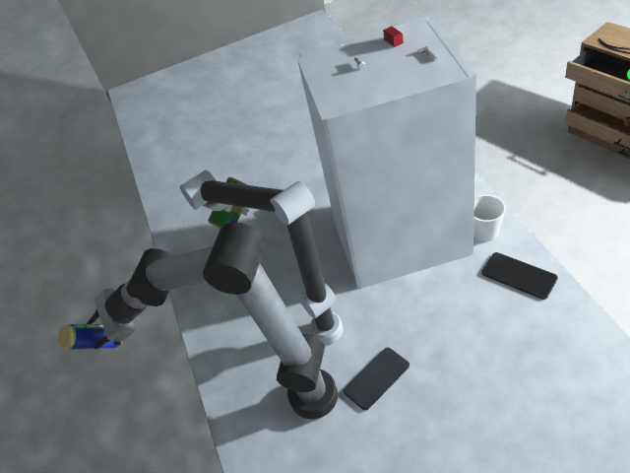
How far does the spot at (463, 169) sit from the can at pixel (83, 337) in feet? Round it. ~3 feet
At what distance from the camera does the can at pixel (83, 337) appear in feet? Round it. ~4 feet
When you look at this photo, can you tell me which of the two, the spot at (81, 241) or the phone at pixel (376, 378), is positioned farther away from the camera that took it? The spot at (81, 241)
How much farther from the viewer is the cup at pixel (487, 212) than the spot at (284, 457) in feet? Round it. ~1 foot
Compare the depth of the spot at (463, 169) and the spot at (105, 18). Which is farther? The spot at (105, 18)
